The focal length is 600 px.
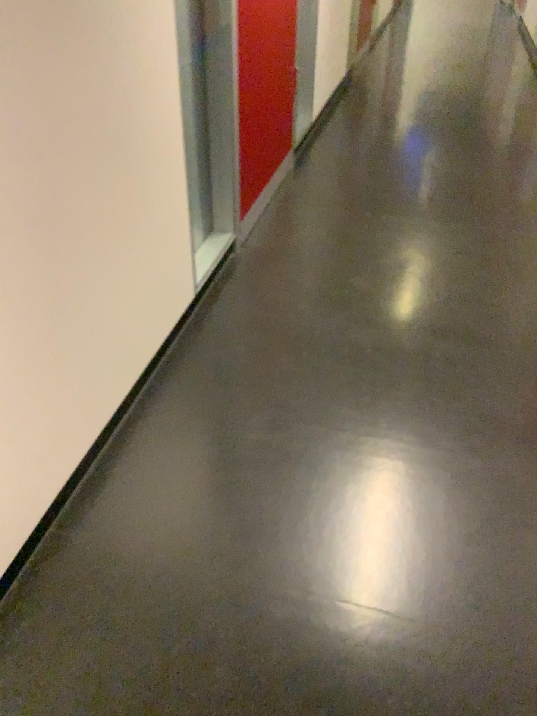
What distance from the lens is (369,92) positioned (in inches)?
174

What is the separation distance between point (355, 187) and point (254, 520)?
82.3 inches

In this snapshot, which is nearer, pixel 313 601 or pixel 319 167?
pixel 313 601

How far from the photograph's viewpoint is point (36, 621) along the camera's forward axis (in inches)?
47.1

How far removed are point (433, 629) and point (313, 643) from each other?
9.6 inches

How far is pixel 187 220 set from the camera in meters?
1.91

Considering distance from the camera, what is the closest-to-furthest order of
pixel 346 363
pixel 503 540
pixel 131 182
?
pixel 503 540, pixel 131 182, pixel 346 363

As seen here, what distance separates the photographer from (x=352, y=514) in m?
1.41

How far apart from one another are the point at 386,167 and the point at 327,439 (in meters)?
2.11

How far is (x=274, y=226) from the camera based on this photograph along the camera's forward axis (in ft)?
8.75

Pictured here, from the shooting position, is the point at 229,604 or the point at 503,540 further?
the point at 503,540

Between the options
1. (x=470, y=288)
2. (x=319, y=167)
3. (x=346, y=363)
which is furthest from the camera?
(x=319, y=167)

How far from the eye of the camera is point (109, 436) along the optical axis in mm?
1559

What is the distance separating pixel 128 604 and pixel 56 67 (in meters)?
1.05

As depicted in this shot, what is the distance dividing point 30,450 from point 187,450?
454 millimetres

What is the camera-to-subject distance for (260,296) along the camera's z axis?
2186 mm

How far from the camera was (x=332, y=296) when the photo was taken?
219 centimetres

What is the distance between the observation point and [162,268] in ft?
5.69

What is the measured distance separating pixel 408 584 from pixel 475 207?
2.09m

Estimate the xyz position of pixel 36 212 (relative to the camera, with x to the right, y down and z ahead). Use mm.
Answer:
(-422, -252, 1093)

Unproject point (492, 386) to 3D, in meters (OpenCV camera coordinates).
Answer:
(0.67, 0.11, 1.79)

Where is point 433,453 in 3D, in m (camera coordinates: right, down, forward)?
(0.44, 0.27, 1.57)

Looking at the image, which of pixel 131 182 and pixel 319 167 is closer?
pixel 131 182
